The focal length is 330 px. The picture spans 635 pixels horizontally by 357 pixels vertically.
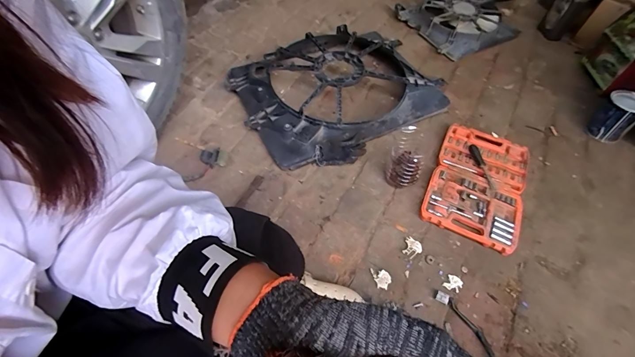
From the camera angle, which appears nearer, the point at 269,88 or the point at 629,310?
the point at 629,310

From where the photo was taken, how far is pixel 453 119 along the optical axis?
1111 mm

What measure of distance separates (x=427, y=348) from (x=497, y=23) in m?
1.527

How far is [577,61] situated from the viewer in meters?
1.286

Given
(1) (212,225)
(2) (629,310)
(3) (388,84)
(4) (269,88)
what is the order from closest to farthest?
(1) (212,225) → (2) (629,310) → (4) (269,88) → (3) (388,84)

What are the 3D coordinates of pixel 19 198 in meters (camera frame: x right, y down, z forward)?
(-0.198, 0.013, 0.218)

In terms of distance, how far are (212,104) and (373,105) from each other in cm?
55.9

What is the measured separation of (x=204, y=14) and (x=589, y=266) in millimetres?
1620

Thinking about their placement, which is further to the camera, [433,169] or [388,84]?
[388,84]

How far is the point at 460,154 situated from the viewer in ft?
3.291

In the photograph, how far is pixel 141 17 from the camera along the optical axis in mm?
856

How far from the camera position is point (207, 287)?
226 millimetres

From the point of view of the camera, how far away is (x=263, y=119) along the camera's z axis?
3.416 feet

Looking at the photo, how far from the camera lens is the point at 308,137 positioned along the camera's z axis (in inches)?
38.90

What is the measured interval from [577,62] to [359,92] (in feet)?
2.889

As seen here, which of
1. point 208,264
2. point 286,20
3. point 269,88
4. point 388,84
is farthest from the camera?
point 286,20

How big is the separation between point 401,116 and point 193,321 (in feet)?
3.083

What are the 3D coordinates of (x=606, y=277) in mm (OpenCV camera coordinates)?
(708, 242, 806)

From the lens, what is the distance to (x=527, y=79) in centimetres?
124.5

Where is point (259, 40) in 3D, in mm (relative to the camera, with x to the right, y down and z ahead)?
(-237, -567, 1355)

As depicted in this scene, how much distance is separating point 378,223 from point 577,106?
0.873 m

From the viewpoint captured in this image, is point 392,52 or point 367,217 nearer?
point 367,217

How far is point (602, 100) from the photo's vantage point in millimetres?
1161
